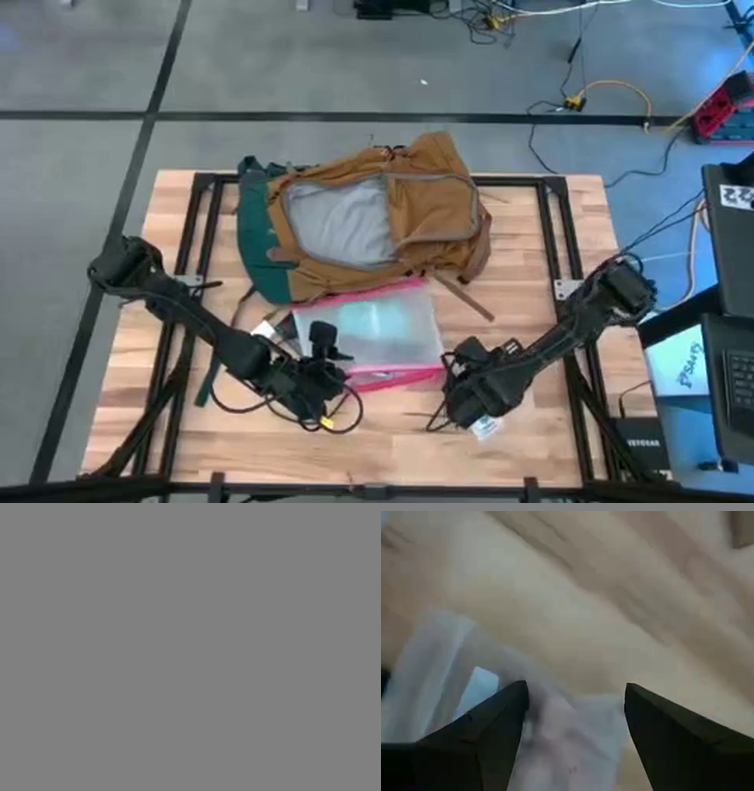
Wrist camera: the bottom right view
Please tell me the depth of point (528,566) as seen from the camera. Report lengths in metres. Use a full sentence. The depth of point (528,566) is 0.101 m.
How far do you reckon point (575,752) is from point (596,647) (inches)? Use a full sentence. The actual distance between point (575,752) and point (596,647) is close to 1.9 in.
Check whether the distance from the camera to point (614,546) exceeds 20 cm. no
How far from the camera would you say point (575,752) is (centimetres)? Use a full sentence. In this image, the depth of point (575,752) is roughly 11.6 cm.
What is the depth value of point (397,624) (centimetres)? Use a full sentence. Measured from the camera, point (397,624) is 9.0 cm away.
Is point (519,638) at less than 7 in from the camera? yes
